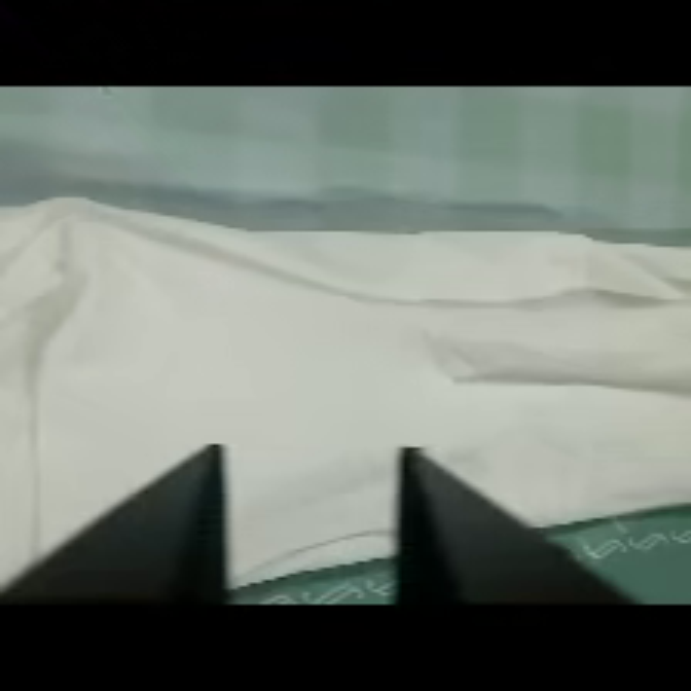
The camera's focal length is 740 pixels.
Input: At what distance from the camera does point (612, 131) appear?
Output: 41.3 cm.
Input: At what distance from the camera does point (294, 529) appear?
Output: 34.8 cm.
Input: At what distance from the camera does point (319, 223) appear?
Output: 34.6 cm.
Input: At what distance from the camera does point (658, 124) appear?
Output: 42.7 cm.
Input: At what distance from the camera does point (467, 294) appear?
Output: 38.2 cm.
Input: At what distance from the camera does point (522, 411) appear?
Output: 40.0 cm.
